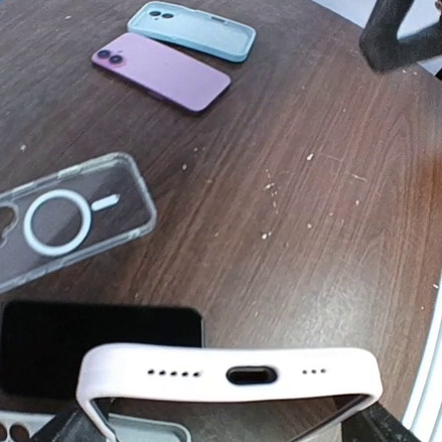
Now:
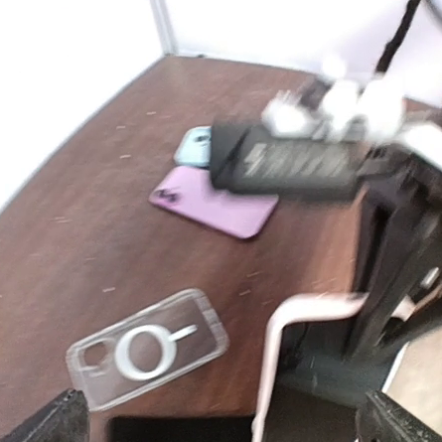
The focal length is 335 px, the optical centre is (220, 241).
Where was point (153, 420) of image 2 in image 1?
[60, 307]
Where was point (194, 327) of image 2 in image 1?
[117, 197]
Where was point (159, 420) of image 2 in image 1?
[67, 307]
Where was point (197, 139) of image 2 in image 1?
[154, 13]
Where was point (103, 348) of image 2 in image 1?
[7, 214]
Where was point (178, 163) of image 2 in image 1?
[130, 30]
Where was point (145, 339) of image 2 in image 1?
[59, 206]
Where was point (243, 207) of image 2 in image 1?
[194, 81]
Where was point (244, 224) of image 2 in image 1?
[194, 97]
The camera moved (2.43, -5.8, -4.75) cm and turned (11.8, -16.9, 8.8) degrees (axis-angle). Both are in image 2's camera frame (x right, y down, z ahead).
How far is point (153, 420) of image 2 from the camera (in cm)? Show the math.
In image 1: (60, 307)
Lens distortion: too large to triangulate
Depth ≈ 26.9 cm
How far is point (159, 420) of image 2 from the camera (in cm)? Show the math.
In image 1: (67, 307)
Lens distortion: too large to triangulate
Depth ≈ 26.9 cm
